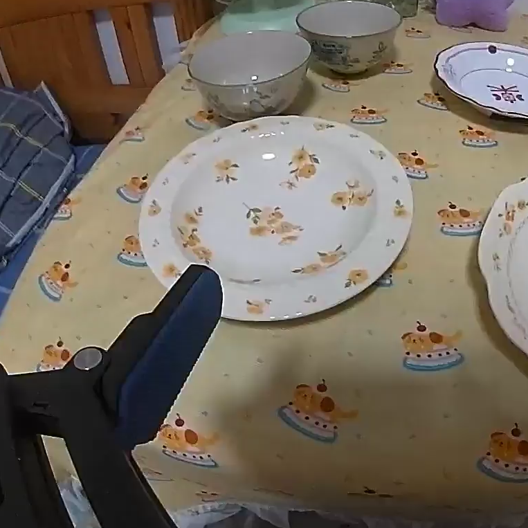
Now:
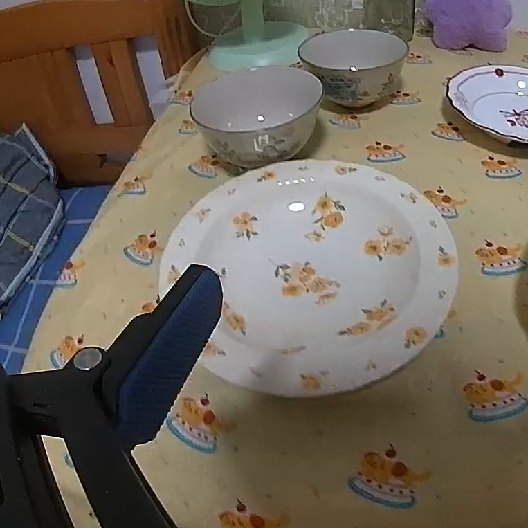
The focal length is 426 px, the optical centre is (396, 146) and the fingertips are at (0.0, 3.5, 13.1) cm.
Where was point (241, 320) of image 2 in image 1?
[208, 252]
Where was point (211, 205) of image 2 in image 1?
[197, 150]
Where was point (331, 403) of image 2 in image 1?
[273, 332]
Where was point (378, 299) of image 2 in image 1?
[334, 244]
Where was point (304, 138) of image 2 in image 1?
[290, 96]
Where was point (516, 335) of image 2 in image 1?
[464, 293]
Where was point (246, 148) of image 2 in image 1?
[233, 101]
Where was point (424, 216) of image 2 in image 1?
[388, 172]
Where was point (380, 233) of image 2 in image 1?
[347, 185]
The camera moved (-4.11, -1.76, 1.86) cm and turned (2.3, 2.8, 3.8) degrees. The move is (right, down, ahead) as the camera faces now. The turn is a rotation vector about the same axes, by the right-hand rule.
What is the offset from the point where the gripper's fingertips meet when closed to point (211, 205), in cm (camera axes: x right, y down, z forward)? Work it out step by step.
Match in image 1: (197, 150)
Lens distortion: too large to triangulate
Estimated depth ≈ 31.0 cm
Right of the camera ≈ -14.5 cm
Down from the camera ≈ 4.6 cm
From the fingertips = (right, down, depth) - fingertips = (-14.5, 4.6, 31.0) - (0.0, 3.5, 13.1) = (-14.5, 1.1, 17.9) cm
Would the fingertips close on that exact spot? no
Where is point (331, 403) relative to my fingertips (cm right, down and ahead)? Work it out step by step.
Match in image 1: (273, 332)
Lens distortion: noticeable, but triangulation still works here
Corrected for the turn = (273, 332) rotated by (-2.3, -2.8, -3.8) degrees = (261, 365)
Parallax in x = 261 - 331 = -70 px
Pixels from centre = 261 - 396 = -135 px
Depth = (focal length * move right - pixels from centre * move ahead) / parallax = (426 * (-4.11) - (-135) * 1.86) / (-70) = (-1750.86 - (-251.1)) / (-70) = -1499.76 / (-70) = 21.4 cm
Right of the camera ≈ -3.8 cm
Down from the camera ≈ 15.0 cm
From the fingertips = (right, down, depth) - fingertips = (-3.8, 15.0, 21.4) - (0.0, 3.5, 13.1) = (-3.8, 11.5, 8.3) cm
Would the fingertips close on that exact spot? no
